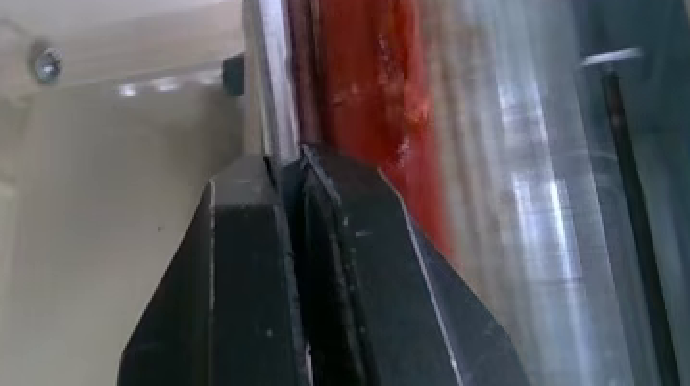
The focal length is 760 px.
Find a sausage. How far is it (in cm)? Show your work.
Position in the image: (373, 52)
Edges: (324, 107), (429, 94)
Size in the image = √((429 − 324)² + (107 − 94)²) = 106 px
Physical size ≈ 1.5 cm
Depth = focal length × physical size / size in the image = 760 × 1.5 / 106 = 10.8 cm
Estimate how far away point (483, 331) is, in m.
0.065
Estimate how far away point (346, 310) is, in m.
0.065
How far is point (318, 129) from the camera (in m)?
0.107
